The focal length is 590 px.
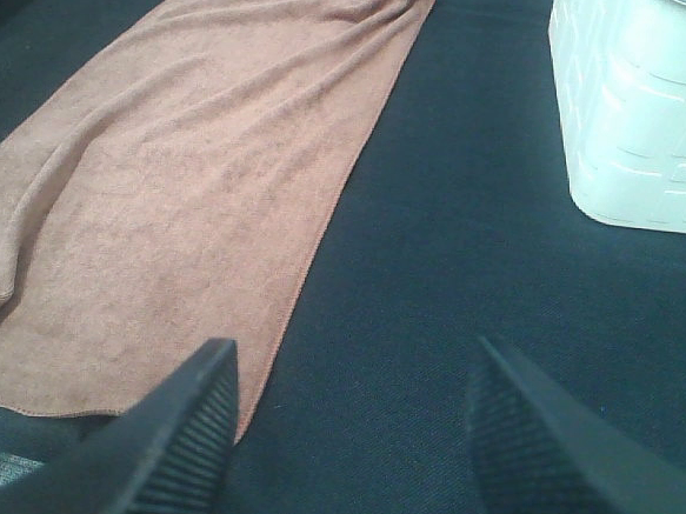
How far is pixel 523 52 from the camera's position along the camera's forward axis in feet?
2.052

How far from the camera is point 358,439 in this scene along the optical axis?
37.5 centimetres

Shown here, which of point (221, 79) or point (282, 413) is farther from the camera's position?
point (221, 79)

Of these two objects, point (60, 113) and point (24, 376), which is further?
point (60, 113)

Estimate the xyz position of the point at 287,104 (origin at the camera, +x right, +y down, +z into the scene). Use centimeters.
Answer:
(-5.3, -14.7, 56.1)

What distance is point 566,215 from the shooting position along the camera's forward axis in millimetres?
485

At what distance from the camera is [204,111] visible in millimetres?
553

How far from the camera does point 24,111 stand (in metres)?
0.563

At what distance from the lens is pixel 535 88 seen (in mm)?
586

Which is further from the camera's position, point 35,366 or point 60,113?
point 60,113

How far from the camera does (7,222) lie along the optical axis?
0.471 m

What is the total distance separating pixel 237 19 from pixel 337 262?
35.4cm

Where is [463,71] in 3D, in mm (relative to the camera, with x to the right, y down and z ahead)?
(125, -194, 607)

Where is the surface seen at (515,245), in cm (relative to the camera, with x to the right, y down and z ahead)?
(13.8, -0.9, 46.7)

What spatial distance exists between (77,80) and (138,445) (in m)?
0.600

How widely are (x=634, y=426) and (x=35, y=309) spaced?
1.354ft

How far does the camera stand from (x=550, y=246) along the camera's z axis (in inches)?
18.35

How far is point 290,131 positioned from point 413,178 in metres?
0.125

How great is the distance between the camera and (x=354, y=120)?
55.7 centimetres

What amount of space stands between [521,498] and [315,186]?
427 millimetres
